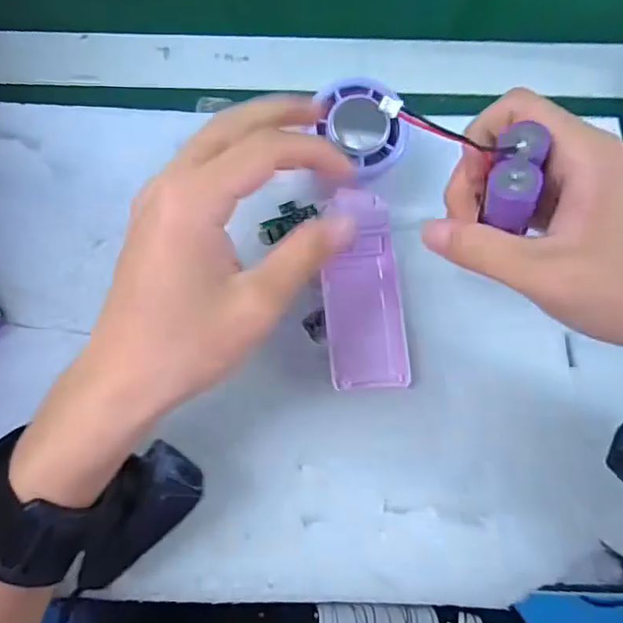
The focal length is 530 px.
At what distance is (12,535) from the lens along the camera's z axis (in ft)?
0.612

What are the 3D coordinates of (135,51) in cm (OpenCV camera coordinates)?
(-12.1, -18.0, 33.4)

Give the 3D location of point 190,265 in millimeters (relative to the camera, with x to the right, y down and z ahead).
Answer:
(-44, -17, 182)

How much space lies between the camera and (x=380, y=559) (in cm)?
29.7

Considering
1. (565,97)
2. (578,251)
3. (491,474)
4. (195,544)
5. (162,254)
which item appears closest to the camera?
(162,254)

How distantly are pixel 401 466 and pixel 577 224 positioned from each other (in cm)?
15.9

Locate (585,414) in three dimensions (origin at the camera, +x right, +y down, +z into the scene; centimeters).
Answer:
(14.9, 5.5, 33.0)

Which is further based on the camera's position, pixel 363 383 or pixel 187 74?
pixel 187 74

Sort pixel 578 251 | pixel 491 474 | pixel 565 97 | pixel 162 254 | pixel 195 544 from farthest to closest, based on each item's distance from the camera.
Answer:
pixel 565 97 → pixel 491 474 → pixel 195 544 → pixel 578 251 → pixel 162 254

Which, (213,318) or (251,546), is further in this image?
(251,546)

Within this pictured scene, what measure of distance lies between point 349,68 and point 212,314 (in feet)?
0.820

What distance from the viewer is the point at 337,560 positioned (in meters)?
0.293

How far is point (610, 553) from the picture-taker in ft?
1.063

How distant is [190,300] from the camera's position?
184 mm

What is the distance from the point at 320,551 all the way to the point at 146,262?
0.190m

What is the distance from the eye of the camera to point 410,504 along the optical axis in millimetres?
305

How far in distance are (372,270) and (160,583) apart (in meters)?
0.203

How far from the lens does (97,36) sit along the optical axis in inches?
13.14

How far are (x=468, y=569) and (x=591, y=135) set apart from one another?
0.222 metres

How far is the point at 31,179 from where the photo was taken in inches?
11.88

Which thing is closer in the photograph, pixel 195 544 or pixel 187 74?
pixel 195 544

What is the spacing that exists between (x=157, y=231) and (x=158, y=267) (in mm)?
13

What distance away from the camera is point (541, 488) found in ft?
1.049
